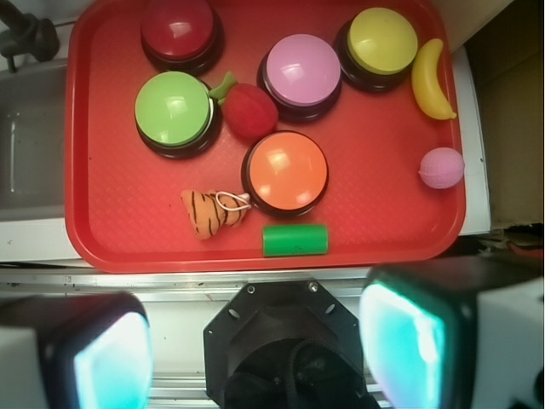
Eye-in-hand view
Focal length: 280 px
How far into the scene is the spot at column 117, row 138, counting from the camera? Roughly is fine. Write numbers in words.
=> eleven inches
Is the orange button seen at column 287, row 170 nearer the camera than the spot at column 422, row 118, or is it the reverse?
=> the orange button seen at column 287, row 170
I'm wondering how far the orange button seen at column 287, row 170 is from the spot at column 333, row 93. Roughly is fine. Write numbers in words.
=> four inches
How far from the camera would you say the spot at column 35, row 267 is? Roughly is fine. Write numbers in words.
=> eleven inches
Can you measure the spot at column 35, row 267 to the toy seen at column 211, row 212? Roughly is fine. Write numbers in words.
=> eight inches
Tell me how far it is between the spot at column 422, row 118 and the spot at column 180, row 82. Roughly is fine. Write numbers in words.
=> ten inches
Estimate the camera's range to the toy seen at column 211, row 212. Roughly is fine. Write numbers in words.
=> ten inches
